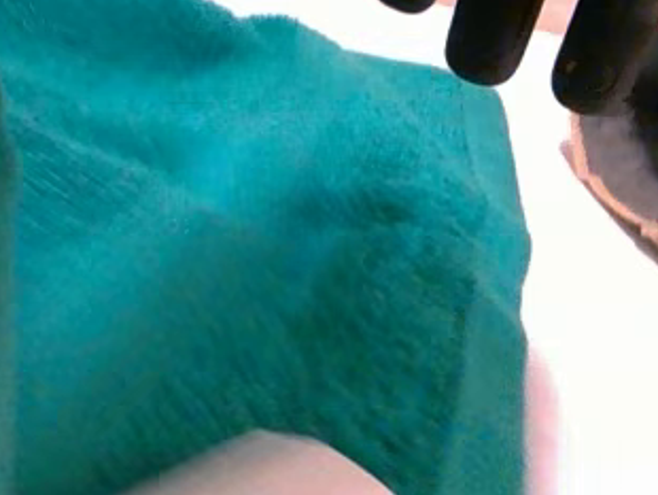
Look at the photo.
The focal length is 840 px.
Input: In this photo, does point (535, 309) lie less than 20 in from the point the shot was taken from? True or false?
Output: True.
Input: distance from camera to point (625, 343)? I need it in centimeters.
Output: 21.5 cm.
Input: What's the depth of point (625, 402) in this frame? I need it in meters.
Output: 0.192 m.
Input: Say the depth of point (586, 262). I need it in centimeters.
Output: 25.3 cm.
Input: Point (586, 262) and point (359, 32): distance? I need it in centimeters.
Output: 27.6 cm.
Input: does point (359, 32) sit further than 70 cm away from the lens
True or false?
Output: False.
